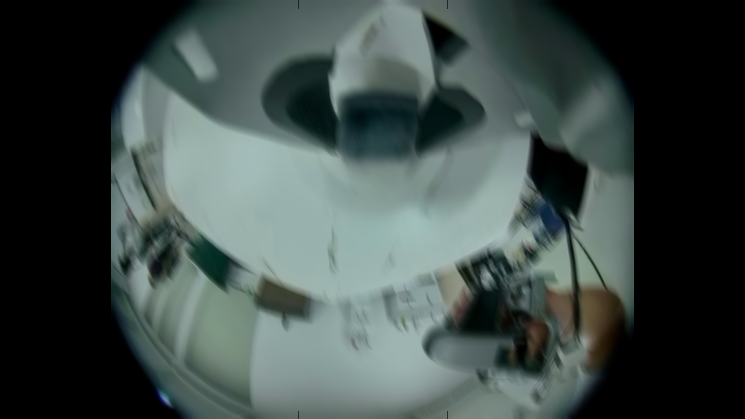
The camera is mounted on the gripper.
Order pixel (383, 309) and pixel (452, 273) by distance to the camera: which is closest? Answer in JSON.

{"value": "pixel (383, 309)"}

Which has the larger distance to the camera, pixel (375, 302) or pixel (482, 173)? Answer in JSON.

{"value": "pixel (375, 302)"}

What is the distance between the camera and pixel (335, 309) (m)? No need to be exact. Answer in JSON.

{"value_m": 0.92}

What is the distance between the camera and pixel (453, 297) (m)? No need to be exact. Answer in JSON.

{"value_m": 1.10}

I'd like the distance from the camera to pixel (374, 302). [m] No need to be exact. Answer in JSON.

{"value_m": 1.05}

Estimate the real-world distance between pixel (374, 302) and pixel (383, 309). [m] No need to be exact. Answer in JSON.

{"value_m": 0.11}

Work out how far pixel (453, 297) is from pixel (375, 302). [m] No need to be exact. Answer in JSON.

{"value_m": 0.94}

